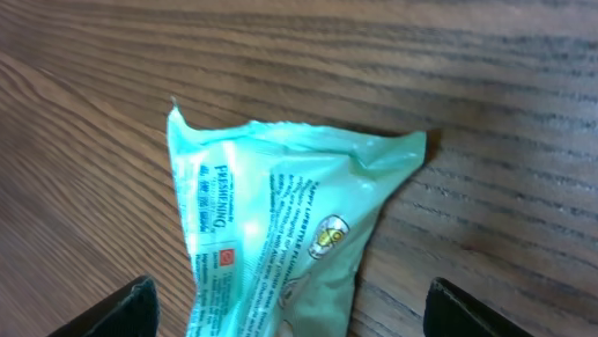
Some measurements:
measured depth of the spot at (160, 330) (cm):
17.5
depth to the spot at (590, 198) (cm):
10.4
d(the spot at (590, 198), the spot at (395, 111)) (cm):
5.9
